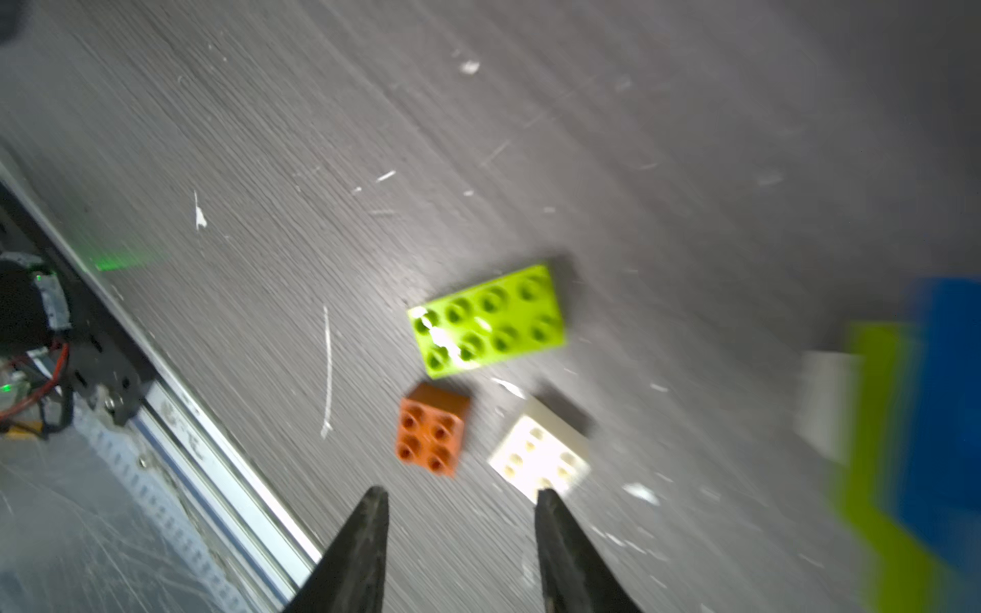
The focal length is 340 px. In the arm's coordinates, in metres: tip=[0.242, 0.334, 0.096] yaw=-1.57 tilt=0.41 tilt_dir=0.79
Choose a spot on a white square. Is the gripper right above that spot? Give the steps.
White square: pixel (541, 456)
Where the gripper would land: (531, 409)
Error right in the picture: about 0.006 m
Error up in the picture: about -0.018 m
Picture right, in the arm's axes = (cos(yaw), sin(yaw)) = (cos(-1.57), sin(-1.57)) = (0.001, -1.000)
Picture up, in the arm's axes = (-sin(yaw), cos(yaw)) = (1.000, 0.001)
Move = error right * picture right + error up * picture up = 0.006 * (0.001, -1.000) + (-0.018) * (1.000, 0.001) = (-0.018, -0.006) m
Goal = tip + move = (0.242, 0.334) + (-0.018, -0.006) = (0.224, 0.328) m
Length of the move = sqrt((-0.018)^2 + (-0.006)^2) = 0.019 m
Lined up (within 0.02 m)? 0.019 < 0.02, so yes
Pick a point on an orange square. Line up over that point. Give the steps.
Orange square: pixel (433, 437)
Where the gripper would land: (531, 409)
Error right in the picture: about -0.043 m
Error up in the picture: about -0.016 m
Picture right, in the arm's axes = (cos(yaw), sin(yaw)) = (cos(-1.57), sin(-1.57)) = (0.001, -1.000)
Picture up, in the arm's axes = (-sin(yaw), cos(yaw)) = (1.000, 0.001)
Move = error right * picture right + error up * picture up = -0.043 * (0.001, -1.000) + (-0.016) * (1.000, 0.001) = (-0.016, 0.043) m
Goal = tip + move = (0.242, 0.334) + (-0.016, 0.043) = (0.226, 0.377) m
Length of the move = sqrt((-0.016)^2 + 0.043^2) = 0.046 m
Already lined up (within 0.02 m)? 0.046 >= 0.02, so no
